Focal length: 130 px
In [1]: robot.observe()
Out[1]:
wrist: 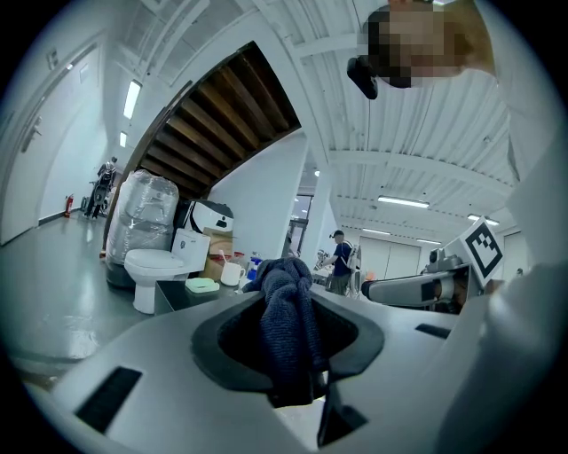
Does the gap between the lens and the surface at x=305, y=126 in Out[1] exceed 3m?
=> Nope.
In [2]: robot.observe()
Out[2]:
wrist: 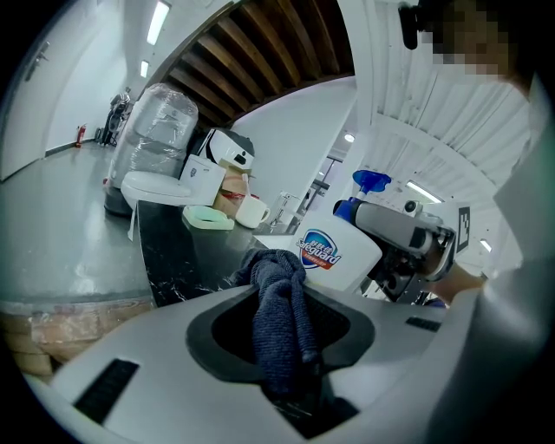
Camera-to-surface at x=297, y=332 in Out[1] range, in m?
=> The depth is 0.07m.
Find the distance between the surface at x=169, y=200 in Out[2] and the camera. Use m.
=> I'd estimate 0.67m.
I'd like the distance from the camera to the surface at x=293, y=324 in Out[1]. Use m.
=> 0.07m, roughly.
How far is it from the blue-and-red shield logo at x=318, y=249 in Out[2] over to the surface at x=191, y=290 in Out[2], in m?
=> About 0.15m apart.
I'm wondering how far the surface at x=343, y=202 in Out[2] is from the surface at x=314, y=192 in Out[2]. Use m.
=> About 6.61m, straight-line.
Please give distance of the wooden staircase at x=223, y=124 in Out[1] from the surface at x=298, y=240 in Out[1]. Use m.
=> They're about 5.71m apart.
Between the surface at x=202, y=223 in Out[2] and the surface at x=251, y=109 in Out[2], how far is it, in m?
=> The distance is about 2.05m.
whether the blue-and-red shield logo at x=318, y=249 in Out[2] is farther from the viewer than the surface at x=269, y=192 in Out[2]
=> Nope.
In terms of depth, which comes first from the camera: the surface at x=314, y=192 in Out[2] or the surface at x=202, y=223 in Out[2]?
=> The surface at x=202, y=223 in Out[2] is closer to the camera.
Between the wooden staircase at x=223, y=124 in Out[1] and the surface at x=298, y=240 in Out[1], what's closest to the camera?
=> It's the wooden staircase at x=223, y=124 in Out[1].
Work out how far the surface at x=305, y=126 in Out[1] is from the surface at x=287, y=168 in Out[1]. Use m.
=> roughly 0.61m
